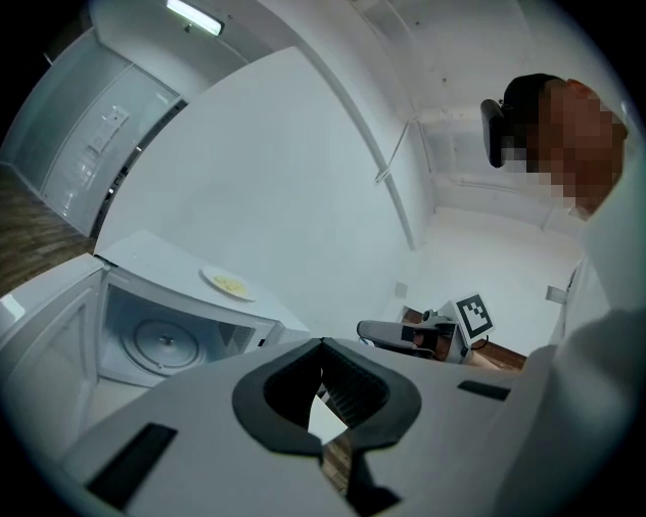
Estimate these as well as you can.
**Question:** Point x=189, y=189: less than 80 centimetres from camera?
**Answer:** Yes.

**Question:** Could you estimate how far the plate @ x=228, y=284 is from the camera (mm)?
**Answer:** 319 millimetres.

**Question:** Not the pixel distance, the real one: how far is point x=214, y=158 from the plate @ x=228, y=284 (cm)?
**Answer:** 47.4 centimetres.

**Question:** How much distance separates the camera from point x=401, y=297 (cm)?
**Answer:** 176.6 centimetres.

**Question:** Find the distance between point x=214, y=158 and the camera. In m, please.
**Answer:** 0.437 metres.

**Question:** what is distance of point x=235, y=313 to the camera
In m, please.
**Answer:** 0.256 metres.

